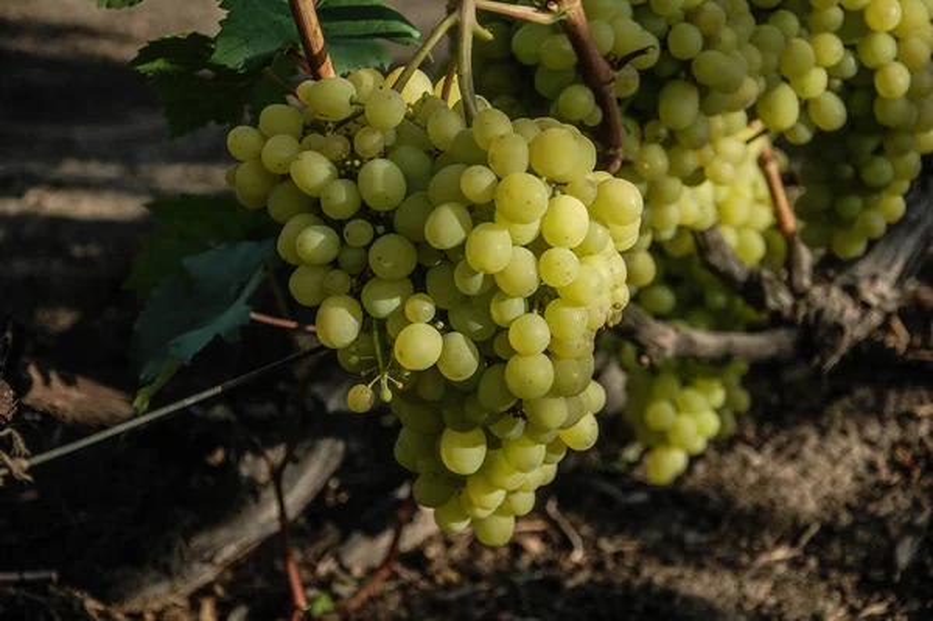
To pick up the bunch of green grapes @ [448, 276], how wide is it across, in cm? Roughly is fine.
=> Roughly 13 cm.
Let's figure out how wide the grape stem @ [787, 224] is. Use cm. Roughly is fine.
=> Roughly 1 cm.
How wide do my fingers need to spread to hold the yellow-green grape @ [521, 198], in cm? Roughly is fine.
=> Roughly 2 cm.
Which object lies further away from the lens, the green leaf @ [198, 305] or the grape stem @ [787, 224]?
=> The grape stem.
